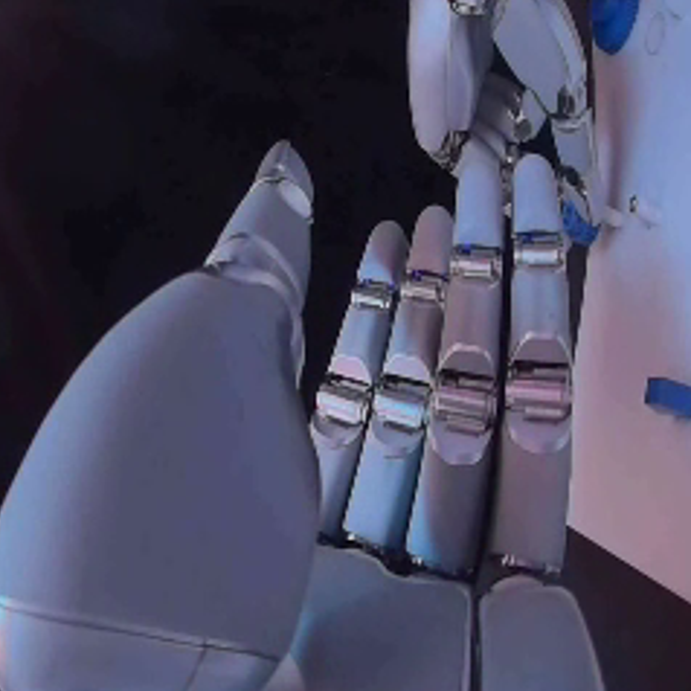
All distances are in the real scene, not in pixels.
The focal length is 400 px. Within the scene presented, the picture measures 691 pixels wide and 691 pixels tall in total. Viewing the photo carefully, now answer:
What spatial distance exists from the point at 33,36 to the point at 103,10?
0.241 metres

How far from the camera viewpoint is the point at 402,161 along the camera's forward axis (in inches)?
22.25

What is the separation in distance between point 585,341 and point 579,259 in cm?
4.8

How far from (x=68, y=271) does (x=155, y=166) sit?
219 millimetres

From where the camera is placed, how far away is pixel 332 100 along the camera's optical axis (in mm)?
574

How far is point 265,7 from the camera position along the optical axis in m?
0.604

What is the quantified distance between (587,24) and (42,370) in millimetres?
841

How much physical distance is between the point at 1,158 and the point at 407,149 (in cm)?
86.2

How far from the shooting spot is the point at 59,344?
1.834 ft

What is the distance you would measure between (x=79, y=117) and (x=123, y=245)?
0.920ft

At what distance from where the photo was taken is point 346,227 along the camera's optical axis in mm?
570

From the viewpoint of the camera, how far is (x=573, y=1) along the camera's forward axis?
0.940 feet

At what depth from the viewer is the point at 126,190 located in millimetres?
581

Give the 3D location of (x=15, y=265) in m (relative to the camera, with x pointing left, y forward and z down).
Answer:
(0.631, 0.581, -0.119)

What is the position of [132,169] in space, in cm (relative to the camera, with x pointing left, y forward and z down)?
(36.1, 58.5, -24.4)

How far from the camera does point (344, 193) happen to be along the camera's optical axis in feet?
1.875

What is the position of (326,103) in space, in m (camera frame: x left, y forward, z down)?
(0.021, 0.574, -0.302)

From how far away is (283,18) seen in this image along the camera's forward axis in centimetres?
59.8
